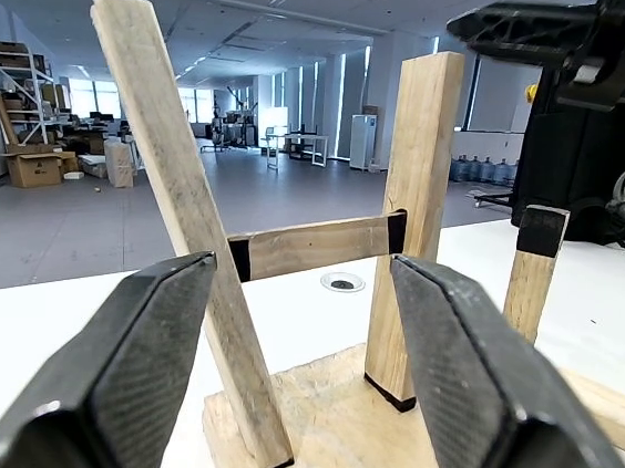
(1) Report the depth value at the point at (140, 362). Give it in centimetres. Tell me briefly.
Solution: The distance from the camera to the point at (140, 362) is 6.1 cm.
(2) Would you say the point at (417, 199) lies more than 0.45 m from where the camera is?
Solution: no
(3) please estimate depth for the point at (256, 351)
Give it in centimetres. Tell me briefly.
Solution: Along the camera's viewing axis, the point at (256, 351) is 15.4 cm out.
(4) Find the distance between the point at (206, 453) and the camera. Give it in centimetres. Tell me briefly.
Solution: The distance between the lens and the point at (206, 453) is 19.9 cm.
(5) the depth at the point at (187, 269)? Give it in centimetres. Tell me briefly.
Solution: Along the camera's viewing axis, the point at (187, 269) is 8.5 cm out.
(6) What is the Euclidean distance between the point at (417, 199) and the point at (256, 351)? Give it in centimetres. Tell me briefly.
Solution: The distance of the point at (417, 199) from the point at (256, 351) is about 12.8 cm.
